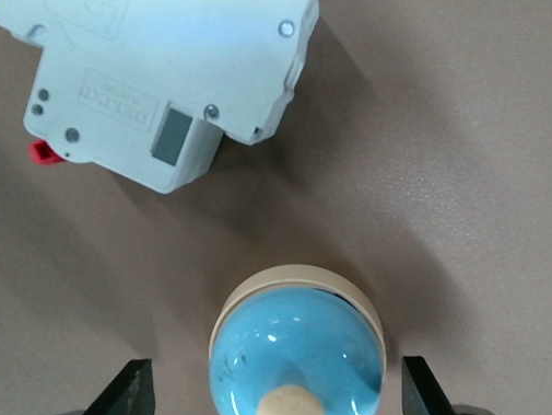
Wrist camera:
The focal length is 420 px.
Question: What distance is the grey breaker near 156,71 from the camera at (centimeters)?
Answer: 11.0

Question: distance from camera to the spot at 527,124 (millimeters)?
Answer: 133

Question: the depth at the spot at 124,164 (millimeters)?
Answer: 117

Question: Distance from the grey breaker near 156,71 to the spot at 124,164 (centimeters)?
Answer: 2.6

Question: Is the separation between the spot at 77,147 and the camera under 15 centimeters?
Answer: Yep

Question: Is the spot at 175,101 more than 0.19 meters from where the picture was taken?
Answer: Nope

